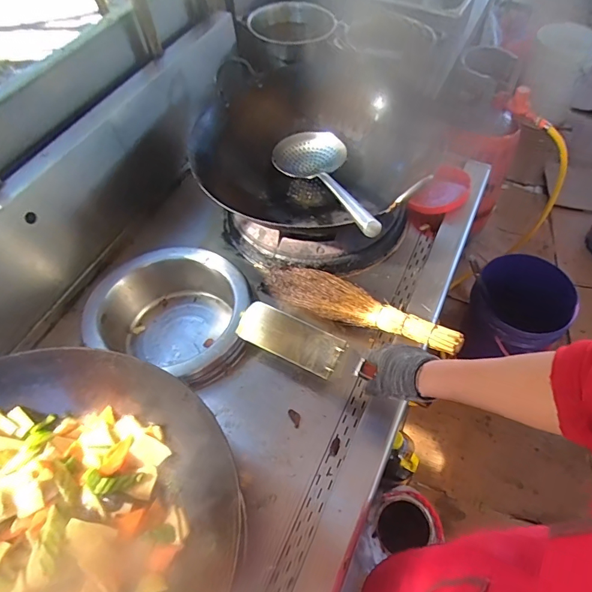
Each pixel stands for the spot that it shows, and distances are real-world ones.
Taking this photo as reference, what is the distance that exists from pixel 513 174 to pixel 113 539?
6.635ft

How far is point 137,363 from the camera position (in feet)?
1.963

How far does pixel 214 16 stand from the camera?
104.5cm

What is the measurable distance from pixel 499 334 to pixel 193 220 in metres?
0.869

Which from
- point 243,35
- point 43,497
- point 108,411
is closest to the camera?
point 43,497

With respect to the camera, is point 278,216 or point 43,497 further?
point 278,216

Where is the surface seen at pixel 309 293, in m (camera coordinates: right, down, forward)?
(0.031, -0.001, 0.813)

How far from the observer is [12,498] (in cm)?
56.1

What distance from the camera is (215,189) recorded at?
84.8 centimetres

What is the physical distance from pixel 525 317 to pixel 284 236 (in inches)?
34.30

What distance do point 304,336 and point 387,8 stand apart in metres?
0.869

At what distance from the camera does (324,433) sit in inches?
27.16

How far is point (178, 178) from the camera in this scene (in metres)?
1.041

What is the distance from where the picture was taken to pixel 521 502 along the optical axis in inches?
45.82

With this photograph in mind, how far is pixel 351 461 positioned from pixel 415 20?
1104 millimetres

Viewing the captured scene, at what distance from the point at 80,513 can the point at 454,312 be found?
52.56 inches

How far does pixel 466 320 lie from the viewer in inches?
45.94

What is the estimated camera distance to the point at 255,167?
907 millimetres

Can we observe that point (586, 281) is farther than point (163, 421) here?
Yes

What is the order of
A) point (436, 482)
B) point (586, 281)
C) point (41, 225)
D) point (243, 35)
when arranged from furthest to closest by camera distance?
point (586, 281), point (436, 482), point (243, 35), point (41, 225)

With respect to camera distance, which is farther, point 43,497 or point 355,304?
point 355,304

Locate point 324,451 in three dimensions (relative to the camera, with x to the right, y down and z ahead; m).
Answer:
(0.048, 0.256, 0.671)

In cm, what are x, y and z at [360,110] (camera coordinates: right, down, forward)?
(15.5, -41.7, 100.8)
